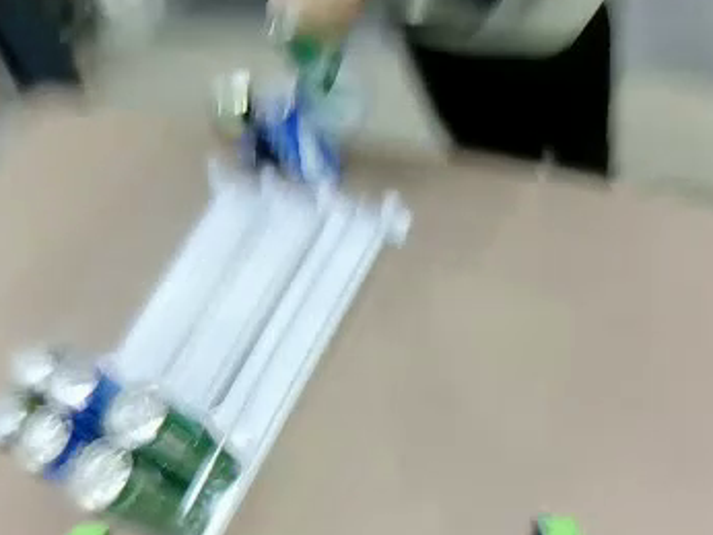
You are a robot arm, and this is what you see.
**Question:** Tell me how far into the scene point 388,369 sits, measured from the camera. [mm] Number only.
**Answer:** 645

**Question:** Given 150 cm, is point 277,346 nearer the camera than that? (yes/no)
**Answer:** Yes.

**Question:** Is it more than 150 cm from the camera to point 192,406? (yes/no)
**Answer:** No.

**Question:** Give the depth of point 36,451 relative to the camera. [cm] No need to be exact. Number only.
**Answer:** 54

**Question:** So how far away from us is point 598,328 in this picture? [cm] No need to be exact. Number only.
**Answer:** 60

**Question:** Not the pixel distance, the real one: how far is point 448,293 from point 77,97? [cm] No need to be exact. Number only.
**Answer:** 247

